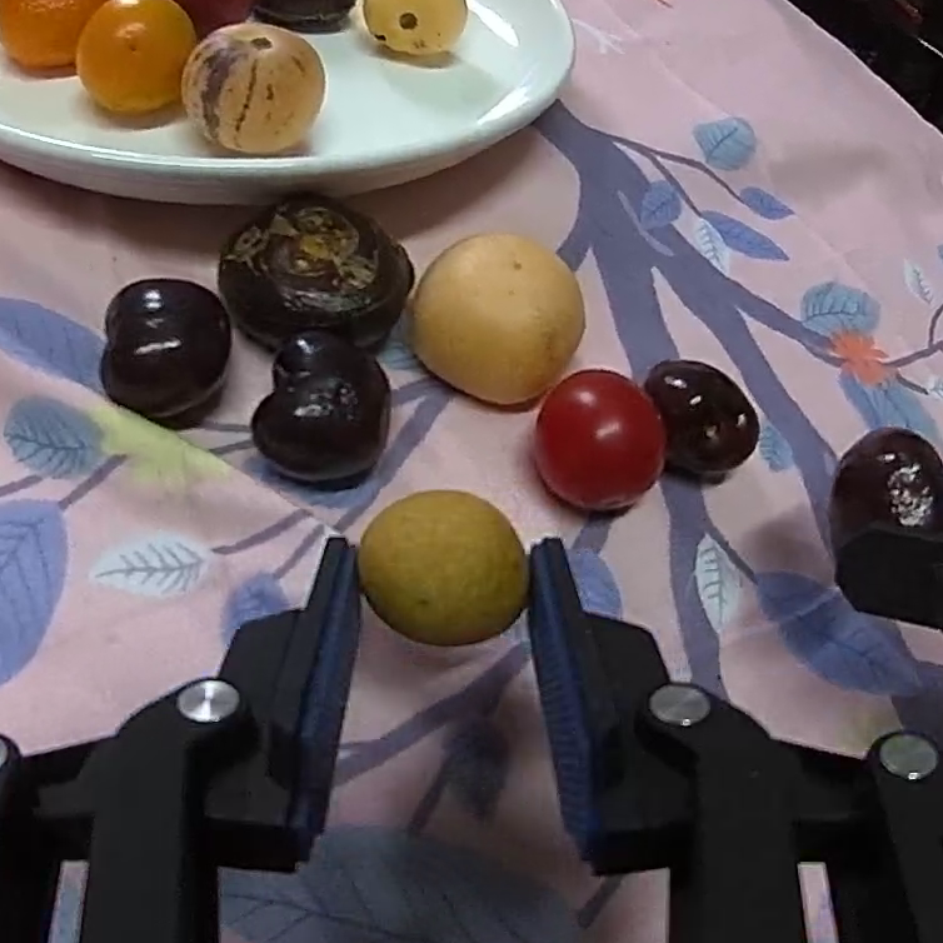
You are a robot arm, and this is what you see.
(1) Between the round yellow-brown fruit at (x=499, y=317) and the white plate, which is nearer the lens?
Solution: That would be the round yellow-brown fruit.
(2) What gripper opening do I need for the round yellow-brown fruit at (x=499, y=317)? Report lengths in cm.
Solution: The round yellow-brown fruit at (x=499, y=317): about 4.1 cm.
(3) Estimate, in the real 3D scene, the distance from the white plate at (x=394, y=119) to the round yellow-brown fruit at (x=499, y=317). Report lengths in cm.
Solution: Straight line: 10.9 cm.
